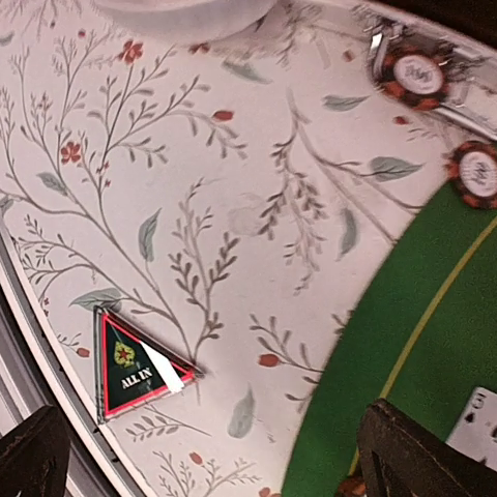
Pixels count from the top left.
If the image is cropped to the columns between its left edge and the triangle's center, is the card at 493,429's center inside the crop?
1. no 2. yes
1.
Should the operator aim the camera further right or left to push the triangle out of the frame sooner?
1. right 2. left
1.
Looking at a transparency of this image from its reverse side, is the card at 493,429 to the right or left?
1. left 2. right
1.
